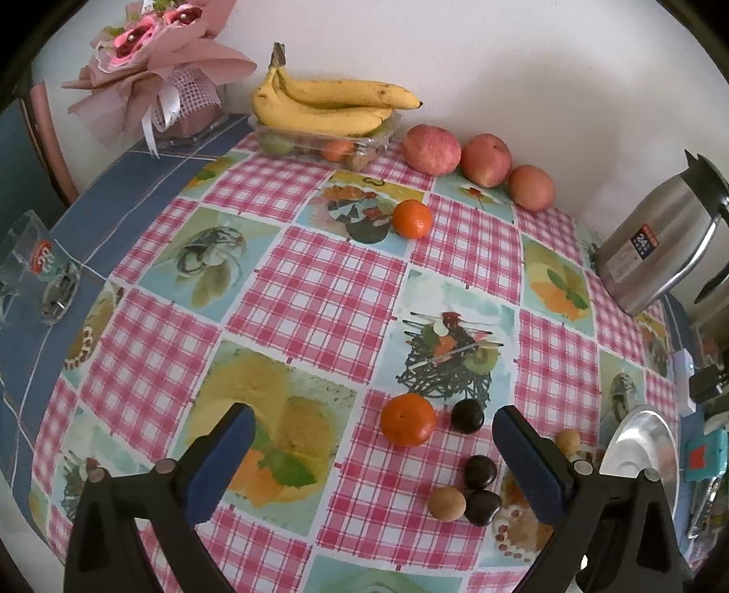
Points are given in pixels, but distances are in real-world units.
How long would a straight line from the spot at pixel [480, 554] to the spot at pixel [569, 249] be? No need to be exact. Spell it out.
three hundred ninety-three millimetres
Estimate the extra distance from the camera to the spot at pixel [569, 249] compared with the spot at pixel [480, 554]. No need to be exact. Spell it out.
one hundred ninety-eight millimetres
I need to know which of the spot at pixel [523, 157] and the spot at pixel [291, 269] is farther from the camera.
the spot at pixel [523, 157]
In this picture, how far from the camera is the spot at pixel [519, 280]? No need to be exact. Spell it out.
two hundred eighty millimetres
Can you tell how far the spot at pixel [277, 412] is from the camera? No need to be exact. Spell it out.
one hundred eighty-four millimetres
